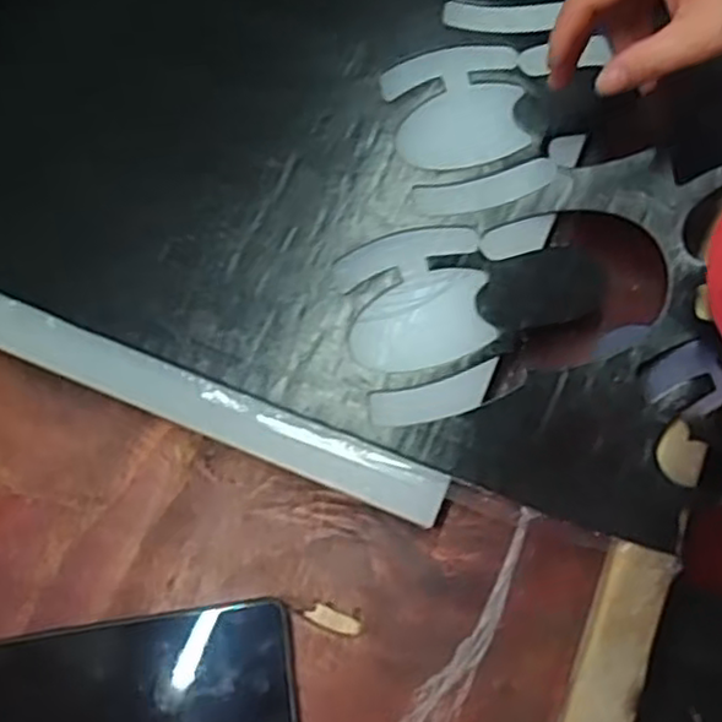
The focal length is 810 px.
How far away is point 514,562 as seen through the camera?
1.467 feet

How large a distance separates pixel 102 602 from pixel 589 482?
273 mm

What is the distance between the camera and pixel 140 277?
1.547 ft

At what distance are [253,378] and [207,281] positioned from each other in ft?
0.209

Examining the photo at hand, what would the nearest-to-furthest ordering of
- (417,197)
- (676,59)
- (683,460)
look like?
(676,59), (683,460), (417,197)

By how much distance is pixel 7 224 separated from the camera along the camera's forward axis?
1.586 ft

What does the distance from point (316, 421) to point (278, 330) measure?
5.6 centimetres

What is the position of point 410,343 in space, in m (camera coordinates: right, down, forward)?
(0.028, -0.010, 0.453)

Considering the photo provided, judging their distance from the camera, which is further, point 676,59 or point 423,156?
point 423,156

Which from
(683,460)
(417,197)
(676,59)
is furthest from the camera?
(417,197)

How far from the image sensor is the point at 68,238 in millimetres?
484

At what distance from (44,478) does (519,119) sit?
0.348 meters

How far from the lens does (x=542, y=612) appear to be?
44.2cm

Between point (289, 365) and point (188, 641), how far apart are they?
0.157 m

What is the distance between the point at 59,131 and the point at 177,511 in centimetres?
24.5

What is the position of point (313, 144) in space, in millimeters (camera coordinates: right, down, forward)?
(-28, -131, 487)

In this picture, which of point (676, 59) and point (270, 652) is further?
point (270, 652)

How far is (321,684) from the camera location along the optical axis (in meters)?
0.439

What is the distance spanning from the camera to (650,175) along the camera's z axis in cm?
45.9

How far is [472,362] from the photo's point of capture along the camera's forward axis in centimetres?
44.8

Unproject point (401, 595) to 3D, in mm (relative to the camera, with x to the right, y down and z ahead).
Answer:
(23, 130, 451)

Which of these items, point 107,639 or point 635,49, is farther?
point 107,639

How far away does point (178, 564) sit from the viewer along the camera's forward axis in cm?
46.0
